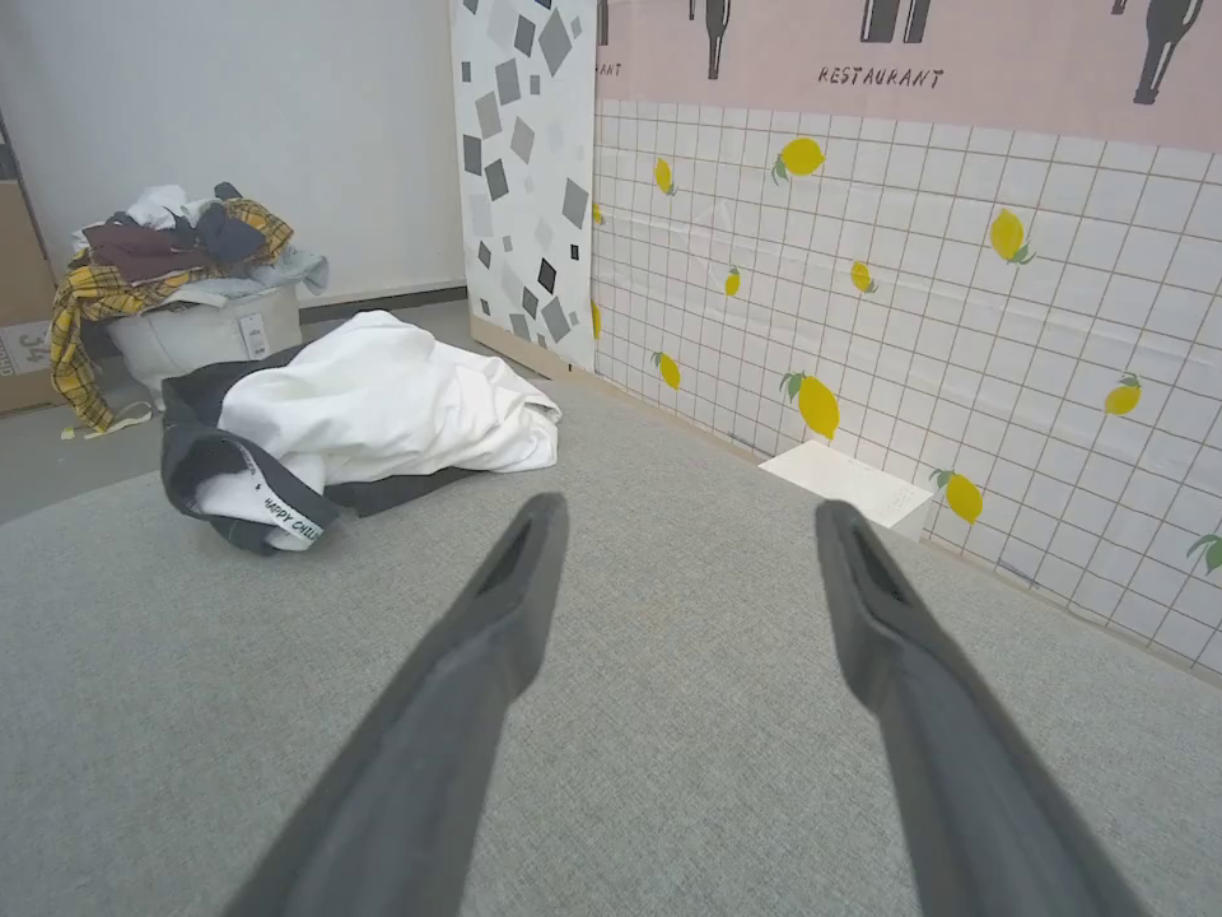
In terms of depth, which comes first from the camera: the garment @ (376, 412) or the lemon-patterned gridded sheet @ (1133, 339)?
the garment
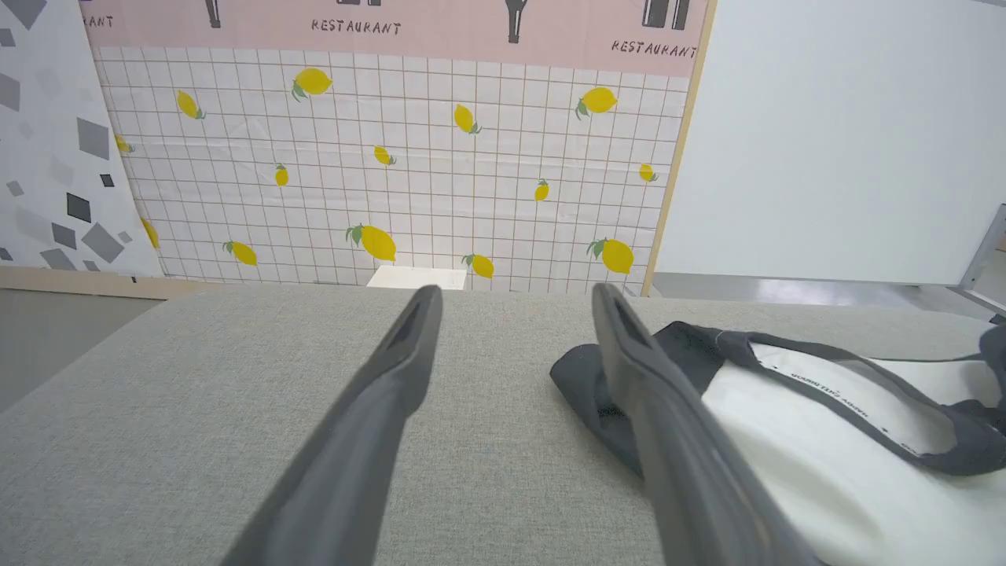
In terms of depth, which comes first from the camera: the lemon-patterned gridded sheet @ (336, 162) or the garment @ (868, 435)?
the garment
